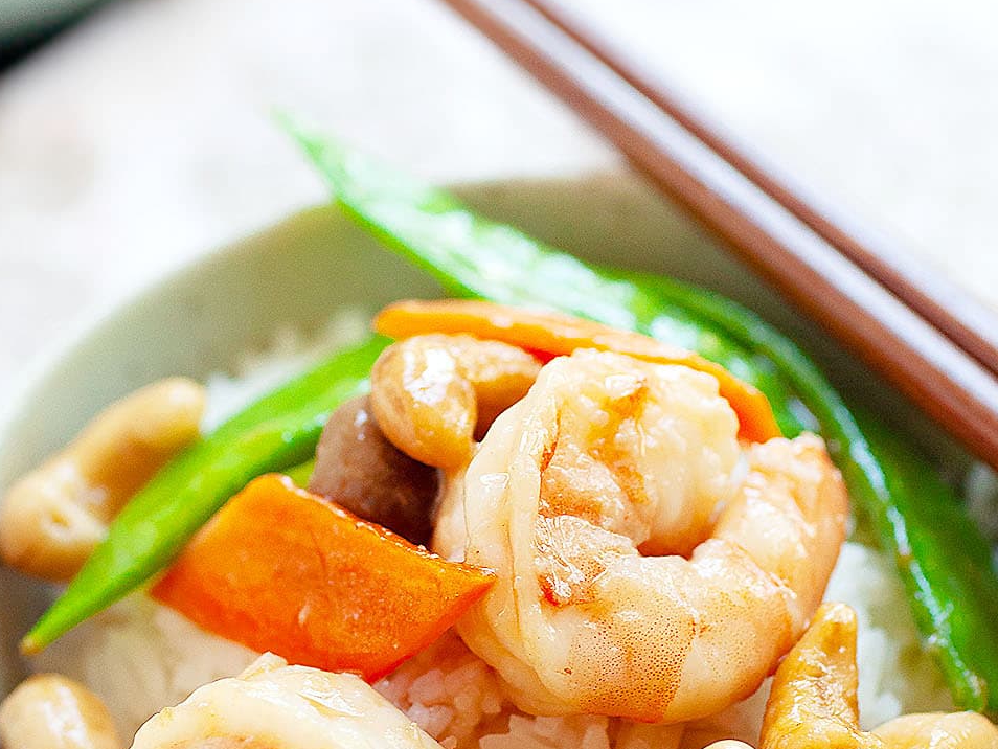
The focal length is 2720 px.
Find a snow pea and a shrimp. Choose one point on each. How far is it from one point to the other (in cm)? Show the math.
Snow pea: pixel (746, 350), depth: about 29.8 cm
Shrimp: pixel (637, 542), depth: about 25.0 cm
Difference across the image: about 2.6 cm
Depth difference = 29.8 - 25.0 = 4.8 cm
Straight-line distance = sqrt(difference across the image^2 + depth difference^2) = sqrt(2.6^2 + 4.8^2) = 5.5 cm
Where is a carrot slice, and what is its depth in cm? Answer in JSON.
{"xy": [569, 341], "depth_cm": 26.4}
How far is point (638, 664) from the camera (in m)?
0.240
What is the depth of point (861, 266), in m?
0.289
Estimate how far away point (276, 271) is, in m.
0.312
